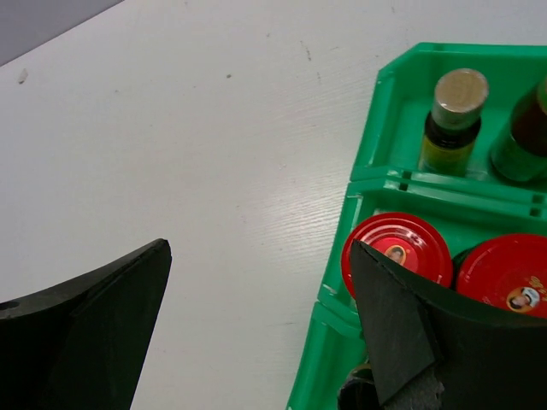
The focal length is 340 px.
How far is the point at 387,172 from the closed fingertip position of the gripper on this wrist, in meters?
0.171

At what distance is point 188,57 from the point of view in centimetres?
48.6

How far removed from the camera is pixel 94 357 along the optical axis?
0.088 meters

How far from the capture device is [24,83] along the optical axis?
0.637 metres

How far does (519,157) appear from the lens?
25.0cm

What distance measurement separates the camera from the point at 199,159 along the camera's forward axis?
1.470 feet

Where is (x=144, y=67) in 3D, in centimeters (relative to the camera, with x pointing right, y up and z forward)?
(-20.1, 22.3, 51.7)

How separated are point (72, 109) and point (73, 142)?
2.45 inches

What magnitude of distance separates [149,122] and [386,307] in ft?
1.565

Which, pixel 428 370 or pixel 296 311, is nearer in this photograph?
pixel 428 370

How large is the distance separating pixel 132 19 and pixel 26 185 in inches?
13.43

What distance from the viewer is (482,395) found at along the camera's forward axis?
0.060 m

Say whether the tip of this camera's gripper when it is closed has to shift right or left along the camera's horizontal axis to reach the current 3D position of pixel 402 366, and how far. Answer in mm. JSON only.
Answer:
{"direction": "right", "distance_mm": 41}

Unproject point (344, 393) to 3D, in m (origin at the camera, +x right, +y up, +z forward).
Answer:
(0.050, -0.130, 0.236)

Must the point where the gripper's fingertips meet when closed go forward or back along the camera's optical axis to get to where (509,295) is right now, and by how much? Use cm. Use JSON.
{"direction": "forward", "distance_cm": 3.2}

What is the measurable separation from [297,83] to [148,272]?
0.347 m

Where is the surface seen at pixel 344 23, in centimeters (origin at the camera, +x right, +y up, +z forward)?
(8.5, 22.6, 40.1)

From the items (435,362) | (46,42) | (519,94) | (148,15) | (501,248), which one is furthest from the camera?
(46,42)

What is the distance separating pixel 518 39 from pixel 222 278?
401mm

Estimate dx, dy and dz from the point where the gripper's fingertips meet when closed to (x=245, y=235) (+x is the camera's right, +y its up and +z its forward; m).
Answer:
(-0.027, -0.014, 0.254)

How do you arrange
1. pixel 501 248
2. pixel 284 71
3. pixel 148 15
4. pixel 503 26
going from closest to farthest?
pixel 501 248
pixel 503 26
pixel 284 71
pixel 148 15

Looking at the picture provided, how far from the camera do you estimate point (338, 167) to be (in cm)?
37.4

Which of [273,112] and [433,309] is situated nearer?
[433,309]

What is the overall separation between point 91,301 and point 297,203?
0.309 metres

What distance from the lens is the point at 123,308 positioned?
0.341 feet

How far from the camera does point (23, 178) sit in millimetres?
590

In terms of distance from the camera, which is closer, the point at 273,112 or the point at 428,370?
the point at 428,370
